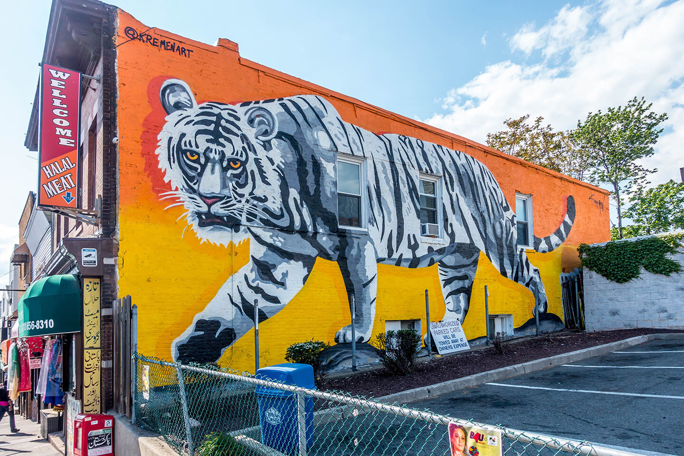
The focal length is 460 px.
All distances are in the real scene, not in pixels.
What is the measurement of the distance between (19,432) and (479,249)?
44.7 ft

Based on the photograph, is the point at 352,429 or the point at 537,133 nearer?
the point at 352,429

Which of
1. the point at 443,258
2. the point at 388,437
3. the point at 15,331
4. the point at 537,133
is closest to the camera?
the point at 388,437

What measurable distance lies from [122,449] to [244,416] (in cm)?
179

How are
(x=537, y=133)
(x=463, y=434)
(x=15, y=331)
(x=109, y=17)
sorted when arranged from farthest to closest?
(x=537, y=133) → (x=15, y=331) → (x=109, y=17) → (x=463, y=434)

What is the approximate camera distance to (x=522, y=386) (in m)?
8.22

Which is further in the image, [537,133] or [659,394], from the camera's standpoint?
[537,133]

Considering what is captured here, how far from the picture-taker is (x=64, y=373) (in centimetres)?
926

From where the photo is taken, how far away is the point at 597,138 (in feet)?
86.0

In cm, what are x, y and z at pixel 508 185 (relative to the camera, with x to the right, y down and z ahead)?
(542, -138, 1507)

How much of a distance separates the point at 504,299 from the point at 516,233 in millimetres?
2349

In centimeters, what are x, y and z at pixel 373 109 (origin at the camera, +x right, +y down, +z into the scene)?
(78, -297, 1161)

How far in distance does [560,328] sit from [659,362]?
6.57 meters

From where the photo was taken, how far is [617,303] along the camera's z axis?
15.2m

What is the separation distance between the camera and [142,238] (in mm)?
7879

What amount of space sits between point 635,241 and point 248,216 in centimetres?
1281

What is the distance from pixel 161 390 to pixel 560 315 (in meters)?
13.6

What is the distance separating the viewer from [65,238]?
732 centimetres

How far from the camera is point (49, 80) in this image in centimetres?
780

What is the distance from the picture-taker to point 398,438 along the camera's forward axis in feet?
18.1

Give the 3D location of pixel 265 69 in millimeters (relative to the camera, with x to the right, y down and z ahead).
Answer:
(-1622, -3380, 9867)

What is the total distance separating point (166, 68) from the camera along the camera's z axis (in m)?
8.61

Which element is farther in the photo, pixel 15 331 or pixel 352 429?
pixel 15 331
